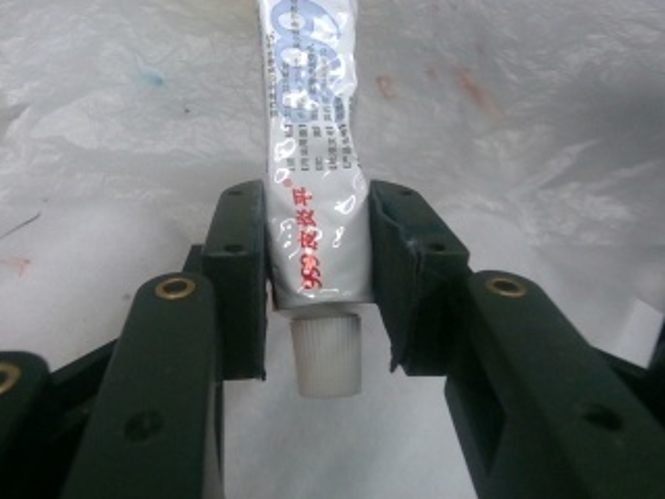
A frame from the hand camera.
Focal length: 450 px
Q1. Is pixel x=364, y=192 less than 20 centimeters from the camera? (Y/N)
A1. Y

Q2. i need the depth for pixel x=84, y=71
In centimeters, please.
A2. 17.8 centimeters

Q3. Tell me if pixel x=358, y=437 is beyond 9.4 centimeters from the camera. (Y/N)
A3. Y

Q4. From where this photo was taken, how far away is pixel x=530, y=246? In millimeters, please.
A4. 191 millimeters

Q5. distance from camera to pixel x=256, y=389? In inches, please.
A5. 5.6 inches

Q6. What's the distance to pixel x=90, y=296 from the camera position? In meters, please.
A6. 0.142 meters

